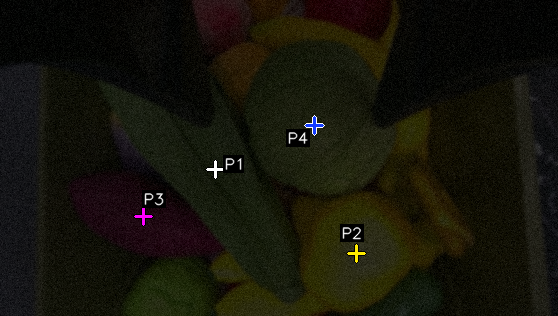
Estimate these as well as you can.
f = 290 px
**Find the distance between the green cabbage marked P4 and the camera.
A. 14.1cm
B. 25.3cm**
A

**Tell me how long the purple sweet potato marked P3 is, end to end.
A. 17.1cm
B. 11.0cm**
B

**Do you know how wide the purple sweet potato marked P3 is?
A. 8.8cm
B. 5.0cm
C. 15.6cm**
B

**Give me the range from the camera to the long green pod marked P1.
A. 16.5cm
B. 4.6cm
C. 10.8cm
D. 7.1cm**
A

